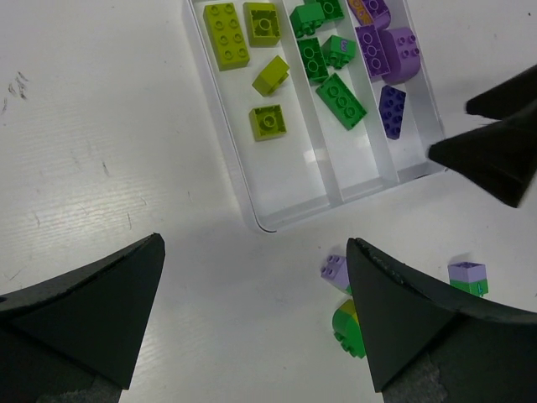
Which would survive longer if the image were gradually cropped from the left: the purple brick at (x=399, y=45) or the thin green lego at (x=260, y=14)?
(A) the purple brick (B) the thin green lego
(A)
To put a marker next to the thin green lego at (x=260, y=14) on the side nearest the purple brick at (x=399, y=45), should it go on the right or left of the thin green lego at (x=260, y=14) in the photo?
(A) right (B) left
(A)
